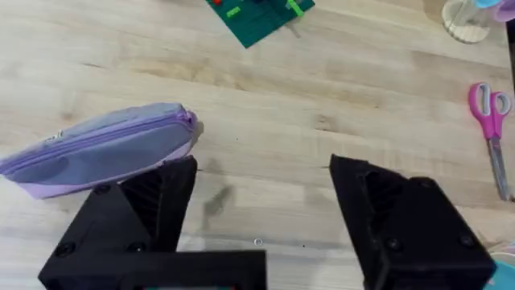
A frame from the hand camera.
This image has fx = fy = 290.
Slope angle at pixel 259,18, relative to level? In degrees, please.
2 deg.
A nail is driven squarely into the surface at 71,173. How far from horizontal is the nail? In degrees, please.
18 deg.
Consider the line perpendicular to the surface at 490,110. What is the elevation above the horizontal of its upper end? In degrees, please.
83 deg.
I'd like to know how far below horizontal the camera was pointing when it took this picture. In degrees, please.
74 deg.
